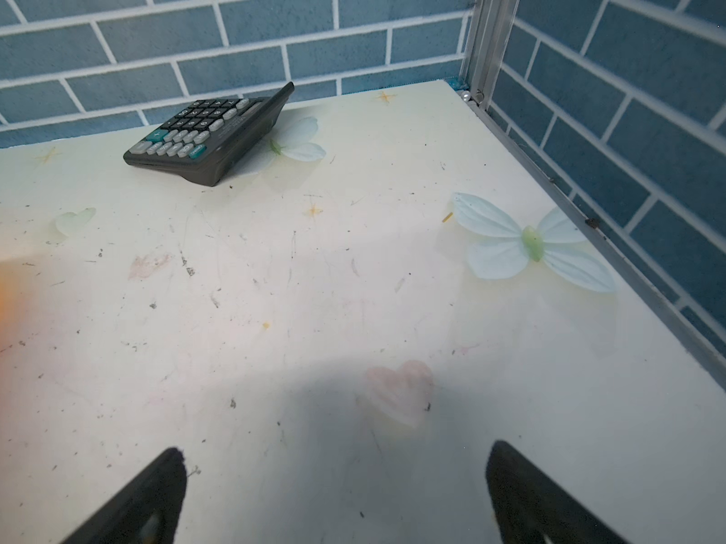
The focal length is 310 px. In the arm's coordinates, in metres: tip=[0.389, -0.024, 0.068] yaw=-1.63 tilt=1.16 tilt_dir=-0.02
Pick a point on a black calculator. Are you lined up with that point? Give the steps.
Black calculator: at (209, 136)
Going straight down, the gripper lands at: (339, 487)
Gap right in the picture ≈ -0.119 m
Gap up in the picture ≈ 0.262 m
Picture right, in the arm's axes = (cos(yaw), sin(yaw)) = (cos(-1.63), sin(-1.63)) = (-0.059, -0.998)
Picture up, in the arm's axes = (-sin(yaw), cos(yaw)) = (0.998, -0.059)
Move = gap right × picture right + gap up × picture up = -0.119 × (-0.059, -0.998) + 0.262 × (0.998, -0.059) = (0.268, 0.103) m
New position = tip + move = (0.389, -0.024) + (0.268, 0.103) = (0.657, 0.079) m
Distance to move = √(0.268² + 0.103²) = 0.287 m
Lined up (within 0.02 m)? 0.287 ≥ 0.02, so no
